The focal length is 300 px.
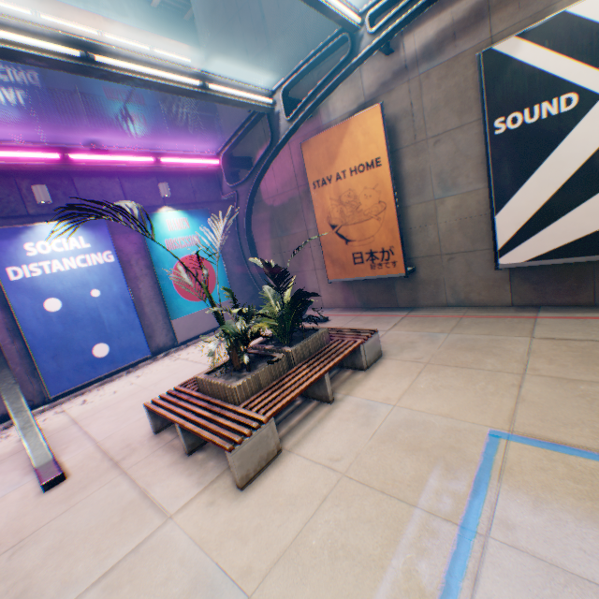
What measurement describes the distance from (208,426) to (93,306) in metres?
6.44

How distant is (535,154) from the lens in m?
5.82

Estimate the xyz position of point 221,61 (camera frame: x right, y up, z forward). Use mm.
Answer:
(-2931, 8935, 11234)

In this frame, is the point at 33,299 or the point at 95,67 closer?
the point at 95,67

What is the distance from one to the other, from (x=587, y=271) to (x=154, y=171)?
39.2 feet

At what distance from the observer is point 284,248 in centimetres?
1201

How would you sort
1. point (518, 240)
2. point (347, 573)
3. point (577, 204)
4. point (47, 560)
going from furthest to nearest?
1. point (518, 240)
2. point (577, 204)
3. point (47, 560)
4. point (347, 573)

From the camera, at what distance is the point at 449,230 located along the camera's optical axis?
26.2ft

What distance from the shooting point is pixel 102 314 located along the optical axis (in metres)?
8.59

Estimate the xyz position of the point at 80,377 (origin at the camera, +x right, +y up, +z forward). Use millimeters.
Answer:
(-5983, -2130, 8164)

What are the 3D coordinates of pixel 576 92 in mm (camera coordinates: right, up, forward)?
(4852, 3637, 5254)

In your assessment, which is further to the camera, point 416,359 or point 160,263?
point 160,263

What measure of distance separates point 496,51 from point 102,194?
1015 cm

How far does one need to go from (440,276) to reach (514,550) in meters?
6.96

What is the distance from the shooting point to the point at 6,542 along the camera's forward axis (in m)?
3.73

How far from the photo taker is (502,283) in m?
7.56

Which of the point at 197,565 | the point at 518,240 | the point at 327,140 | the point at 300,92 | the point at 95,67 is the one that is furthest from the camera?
the point at 300,92

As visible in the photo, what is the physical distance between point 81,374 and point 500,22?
42.4 feet

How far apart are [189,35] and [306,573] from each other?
22.2 metres

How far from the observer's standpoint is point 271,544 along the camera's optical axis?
2.96m

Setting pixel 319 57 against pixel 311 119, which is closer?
pixel 319 57

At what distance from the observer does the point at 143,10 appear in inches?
565

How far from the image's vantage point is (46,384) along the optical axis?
7.64 meters
